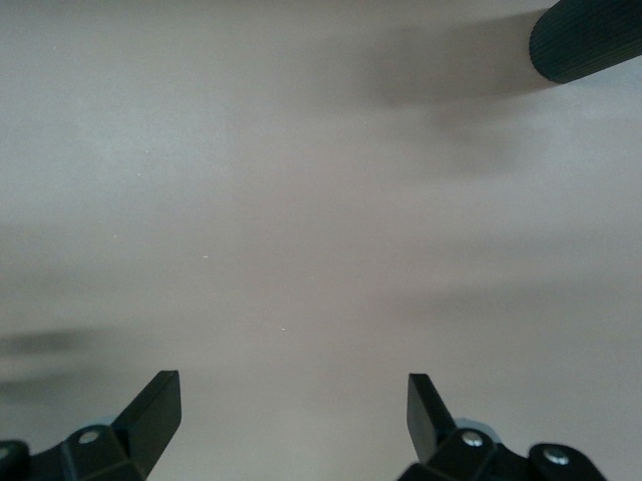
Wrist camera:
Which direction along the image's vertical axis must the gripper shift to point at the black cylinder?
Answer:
up
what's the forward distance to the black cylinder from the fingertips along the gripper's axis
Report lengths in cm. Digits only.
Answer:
25.6
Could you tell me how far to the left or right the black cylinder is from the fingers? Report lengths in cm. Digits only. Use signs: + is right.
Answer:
27.6
